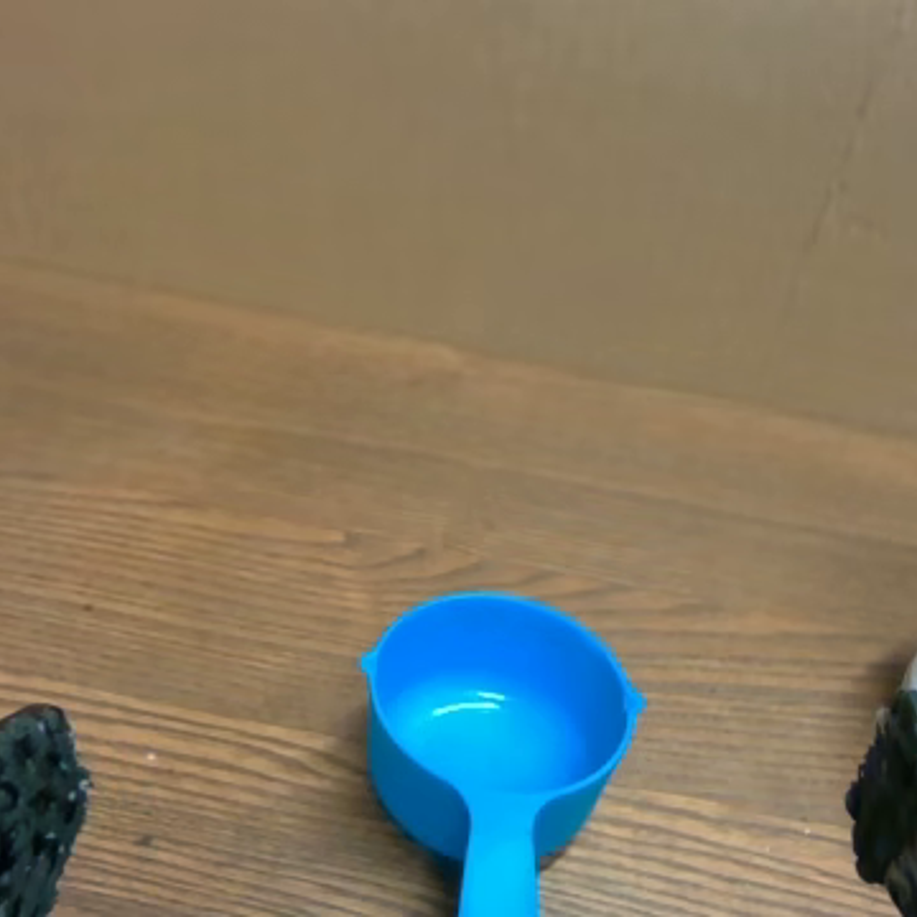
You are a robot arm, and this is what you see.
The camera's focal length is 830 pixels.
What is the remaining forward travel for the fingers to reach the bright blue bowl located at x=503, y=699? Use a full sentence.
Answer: The remaining forward travel before the fingers are even with the bright blue bowl located at x=503, y=699 is 7.0 inches.
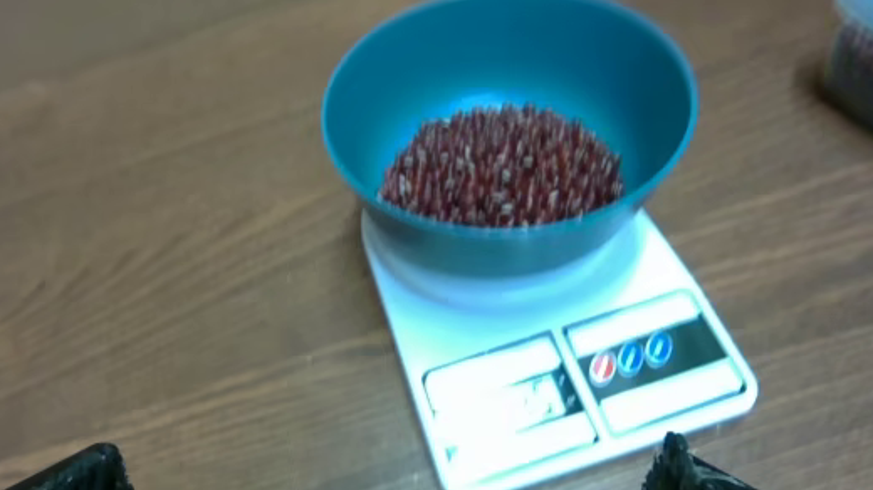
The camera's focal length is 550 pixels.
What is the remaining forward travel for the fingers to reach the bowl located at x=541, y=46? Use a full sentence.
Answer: The remaining forward travel before the fingers are even with the bowl located at x=541, y=46 is 10.4 inches.
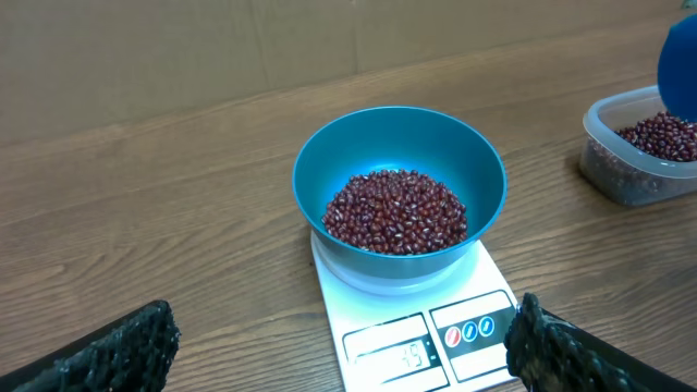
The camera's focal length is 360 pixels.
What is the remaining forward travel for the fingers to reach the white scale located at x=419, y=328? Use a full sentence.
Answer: The remaining forward travel before the fingers are even with the white scale located at x=419, y=328 is 5.3 inches.
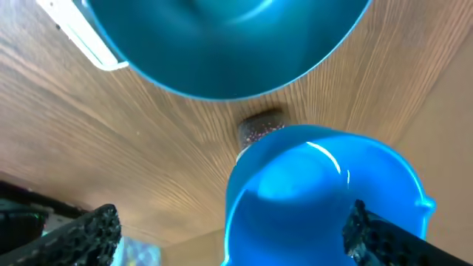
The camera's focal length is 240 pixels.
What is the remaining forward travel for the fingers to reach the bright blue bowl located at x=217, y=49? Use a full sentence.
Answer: The remaining forward travel before the fingers are even with the bright blue bowl located at x=217, y=49 is 6.0 inches.
